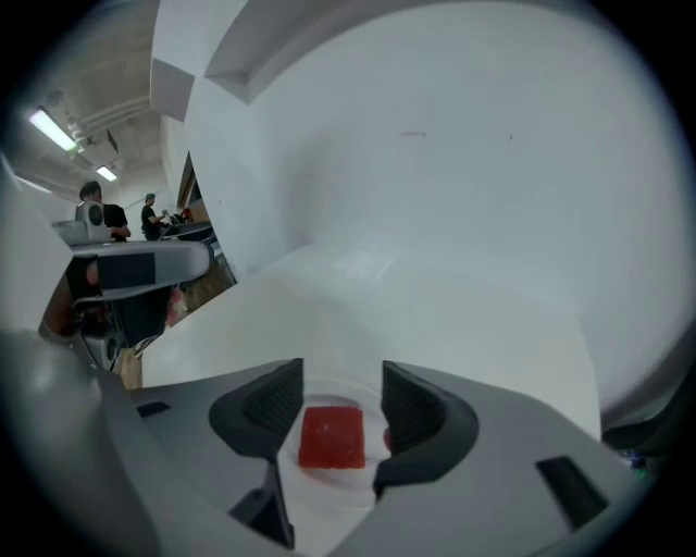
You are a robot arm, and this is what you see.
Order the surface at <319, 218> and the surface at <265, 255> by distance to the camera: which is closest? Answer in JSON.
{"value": "surface at <319, 218>"}
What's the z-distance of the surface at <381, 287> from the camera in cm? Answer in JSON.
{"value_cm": 32.5}
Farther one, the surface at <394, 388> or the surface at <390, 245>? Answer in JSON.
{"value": "surface at <390, 245>"}
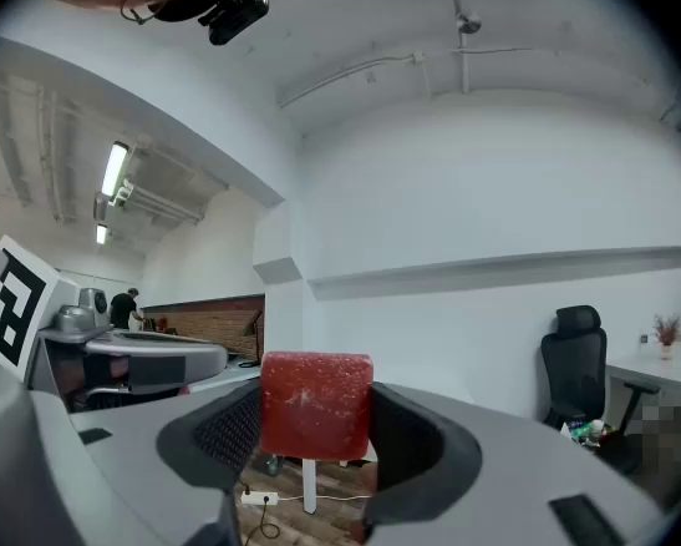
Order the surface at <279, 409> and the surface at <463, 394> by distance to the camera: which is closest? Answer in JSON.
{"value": "surface at <279, 409>"}
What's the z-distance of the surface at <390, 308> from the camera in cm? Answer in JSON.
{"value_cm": 121.8}
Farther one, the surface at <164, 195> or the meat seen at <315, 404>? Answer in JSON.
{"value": "surface at <164, 195>"}
